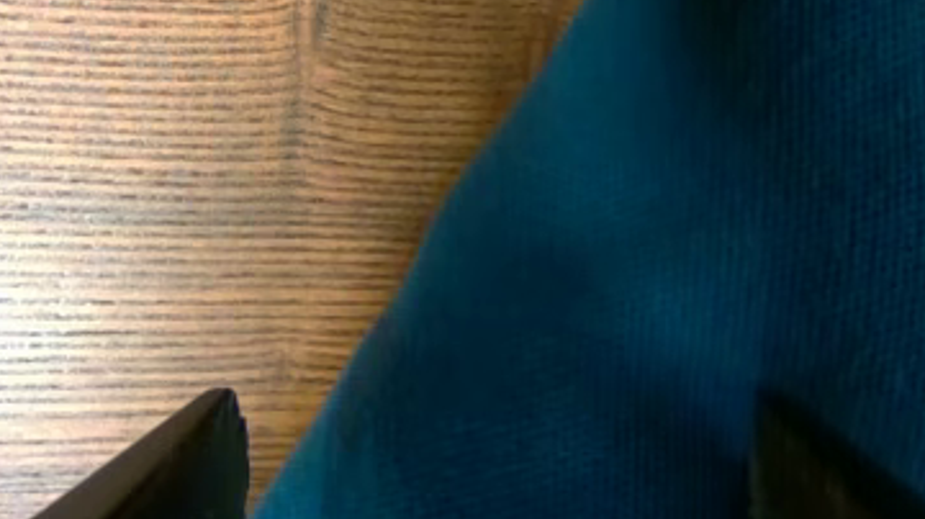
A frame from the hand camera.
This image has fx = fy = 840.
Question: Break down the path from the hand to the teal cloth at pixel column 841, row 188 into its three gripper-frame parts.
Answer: 0.039m to the right, 0.026m up, 0.010m forward

